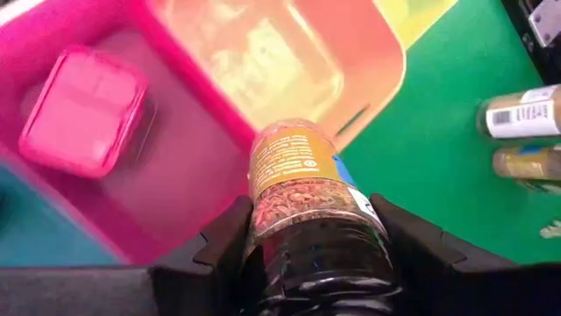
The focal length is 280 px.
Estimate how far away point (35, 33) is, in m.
0.18
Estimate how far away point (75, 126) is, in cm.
15.9
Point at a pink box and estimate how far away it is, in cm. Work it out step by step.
Position in the image: (83, 109)
Edges: (60, 169), (112, 58)
Apparent size = √((112 - 60)² + (169 - 58)²) = 123 px
Actual size ≈ 7.1 cm
Distance = focal length × actual size / apparent size = 280 × 7.1 / 123 = 16.2 cm
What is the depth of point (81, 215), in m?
0.18
